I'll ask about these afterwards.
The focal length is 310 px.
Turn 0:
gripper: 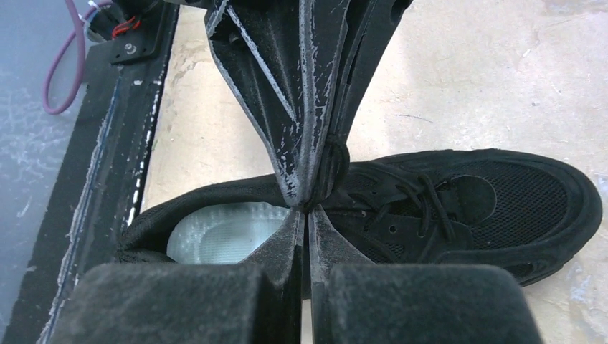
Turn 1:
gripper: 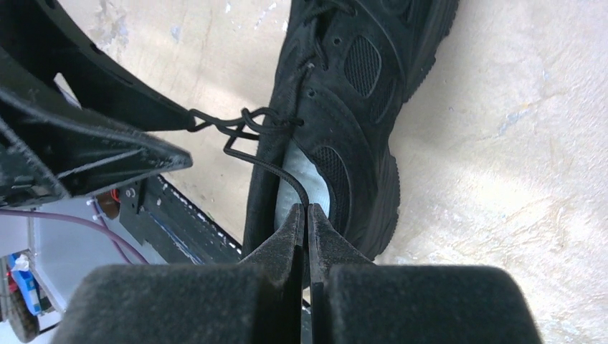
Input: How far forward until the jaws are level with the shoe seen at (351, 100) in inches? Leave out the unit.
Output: 1.8
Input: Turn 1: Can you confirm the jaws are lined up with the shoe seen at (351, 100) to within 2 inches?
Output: Yes.
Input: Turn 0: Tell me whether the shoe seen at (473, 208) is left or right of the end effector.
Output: right
